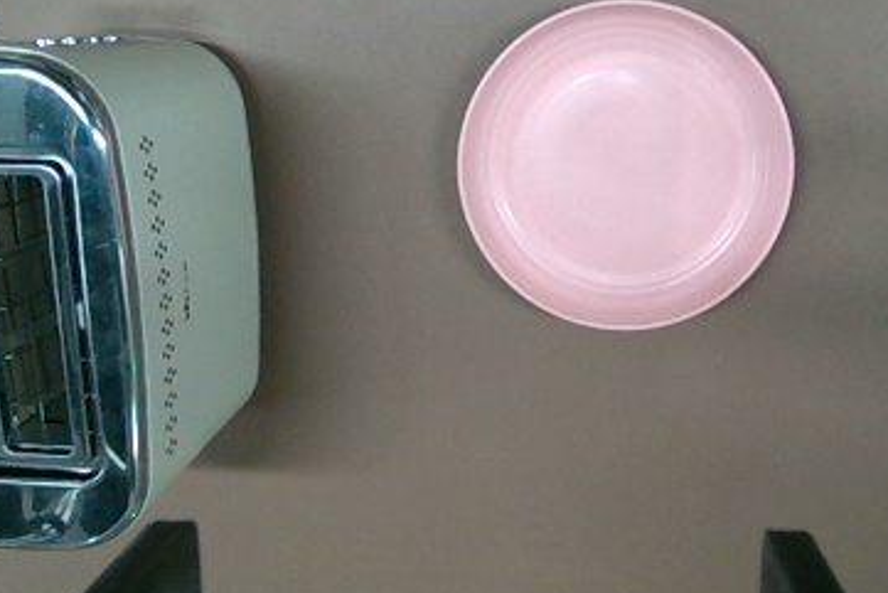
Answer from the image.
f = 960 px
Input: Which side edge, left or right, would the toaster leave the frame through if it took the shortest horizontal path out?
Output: left
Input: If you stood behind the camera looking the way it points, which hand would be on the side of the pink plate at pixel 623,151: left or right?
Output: right
